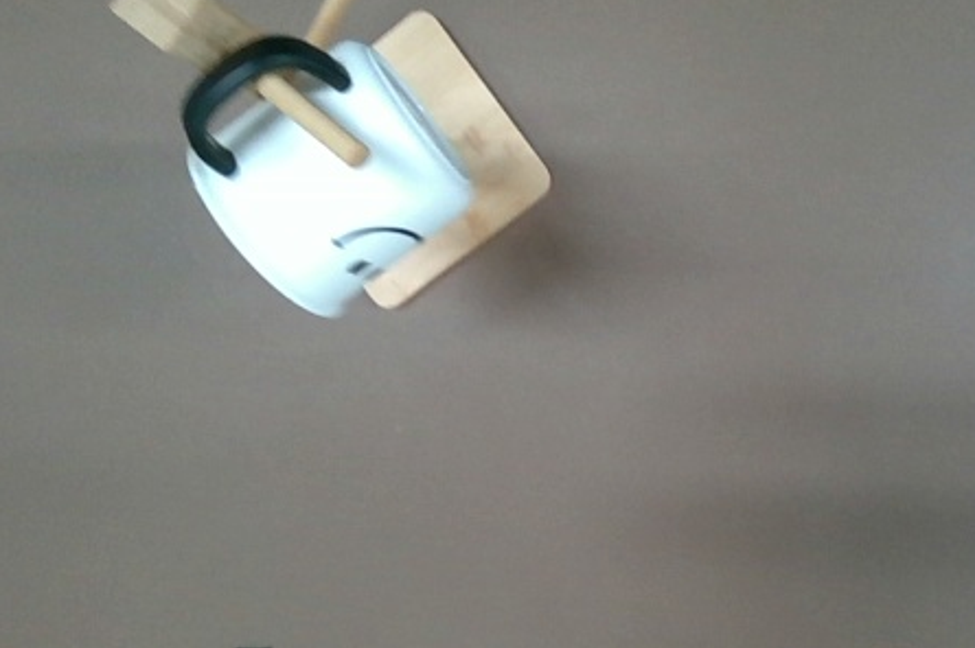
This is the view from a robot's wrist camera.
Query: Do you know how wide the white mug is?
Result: That'd be about 9.2 centimeters.
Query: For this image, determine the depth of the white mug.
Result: Somewhere near 33.4 centimeters.
